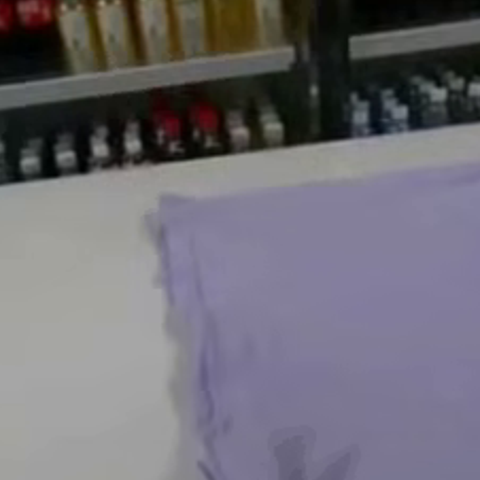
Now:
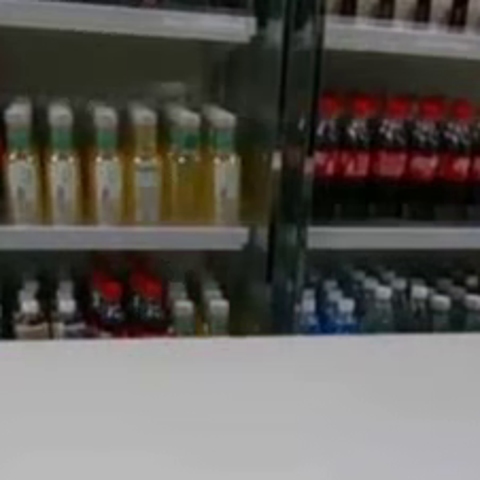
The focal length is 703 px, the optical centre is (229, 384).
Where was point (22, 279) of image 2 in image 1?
[92, 126]
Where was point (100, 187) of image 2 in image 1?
[147, 26]
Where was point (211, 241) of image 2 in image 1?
[259, 64]
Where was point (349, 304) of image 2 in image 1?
[403, 111]
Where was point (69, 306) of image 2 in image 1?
[135, 146]
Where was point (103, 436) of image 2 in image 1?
[107, 240]
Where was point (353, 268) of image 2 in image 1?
[411, 74]
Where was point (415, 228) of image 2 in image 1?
[466, 21]
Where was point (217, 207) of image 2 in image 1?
[261, 28]
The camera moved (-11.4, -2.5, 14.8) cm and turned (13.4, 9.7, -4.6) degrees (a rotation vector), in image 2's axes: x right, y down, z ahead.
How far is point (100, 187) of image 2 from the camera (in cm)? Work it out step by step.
Match in image 1: (147, 26)
Lens distortion: small
Without the rotation = (147, 26) rotated by (-13.4, -9.7, 4.6) degrees = (56, 197)
Parallax in x = 56 − 100 = -44 px
Pixels from centre = 56 − 229 = -173 px
Depth = (focal length × move right − pixels from centre × move ahead) / parallax = (703 × (-11.4) − (-173) × 14.8) / (-44) = (-8014.2 − (-2560.4)) / (-44) = -5453.8 / (-44) = 124.0 cm
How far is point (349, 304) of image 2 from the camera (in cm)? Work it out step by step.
Match in image 1: (403, 111)
Lens distortion: small
Without the rotation = (403, 111) rotated by (-13.4, -9.7, 4.6) degrees = (287, 301)
Parallax in x = 287 − 349 = -62 px
Pixels from centre = 287 − 229 = 58 px
Depth = (focal length × move right − pixels from centre × move ahead) / parallax = (703 × (-11.4) − 58 × 14.8) / (-62) = (-8014.2 − 858.4) / (-62) = -8872.6 / (-62) = 143.1 cm
